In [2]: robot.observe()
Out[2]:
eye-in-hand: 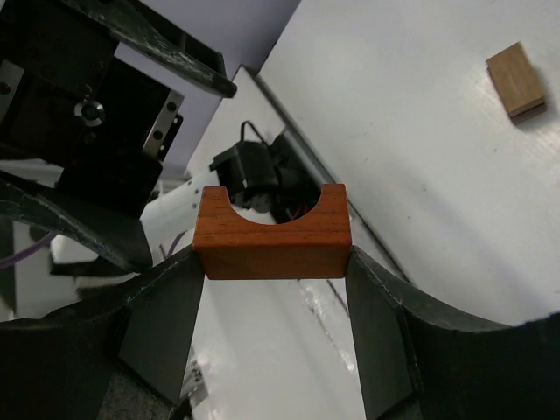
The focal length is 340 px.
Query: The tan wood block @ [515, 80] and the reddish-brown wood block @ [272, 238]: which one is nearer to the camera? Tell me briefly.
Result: The reddish-brown wood block is the nearer one.
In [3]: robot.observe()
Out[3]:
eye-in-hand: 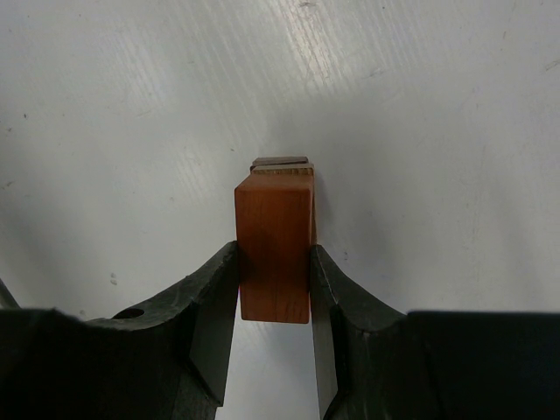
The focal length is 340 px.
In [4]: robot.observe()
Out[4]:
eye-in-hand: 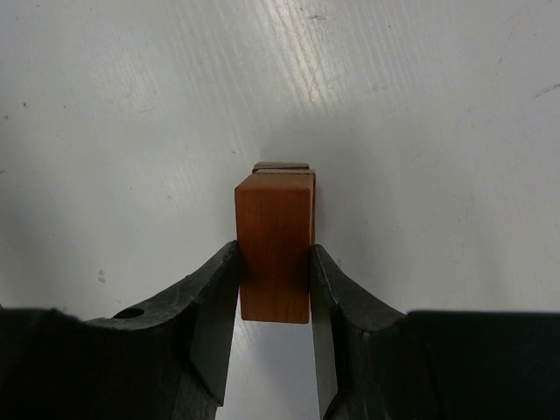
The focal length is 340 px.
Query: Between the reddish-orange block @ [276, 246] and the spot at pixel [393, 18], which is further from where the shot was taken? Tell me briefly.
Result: Farther: the spot at pixel [393, 18]
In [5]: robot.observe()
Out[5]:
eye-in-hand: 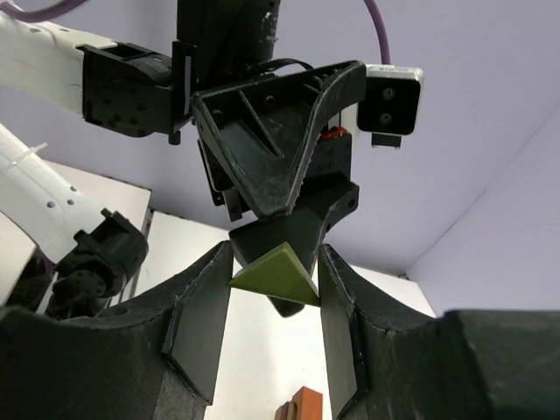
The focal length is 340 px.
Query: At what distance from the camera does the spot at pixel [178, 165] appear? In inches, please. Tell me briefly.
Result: About 26.9 inches from the camera.
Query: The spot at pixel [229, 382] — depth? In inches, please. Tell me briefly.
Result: The depth is 18.5 inches.
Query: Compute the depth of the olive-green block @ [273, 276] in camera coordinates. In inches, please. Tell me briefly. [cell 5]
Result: Close to 5.5 inches.
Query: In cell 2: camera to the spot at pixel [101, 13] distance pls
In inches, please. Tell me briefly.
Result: Maybe 6.2 inches.
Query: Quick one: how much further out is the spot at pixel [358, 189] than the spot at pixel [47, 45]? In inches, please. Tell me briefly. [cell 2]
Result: 12.0 inches, approximately.
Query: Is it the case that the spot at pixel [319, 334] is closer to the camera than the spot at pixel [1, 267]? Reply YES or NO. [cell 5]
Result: NO
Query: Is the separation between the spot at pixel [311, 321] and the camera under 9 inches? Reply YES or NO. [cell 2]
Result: NO
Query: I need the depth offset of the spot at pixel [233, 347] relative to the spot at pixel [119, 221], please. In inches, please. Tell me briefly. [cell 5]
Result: Just about 4.5 inches.
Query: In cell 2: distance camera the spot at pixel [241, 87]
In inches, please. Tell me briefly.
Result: I'd say 26.8 inches.
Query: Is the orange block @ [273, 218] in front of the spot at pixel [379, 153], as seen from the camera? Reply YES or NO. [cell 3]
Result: YES
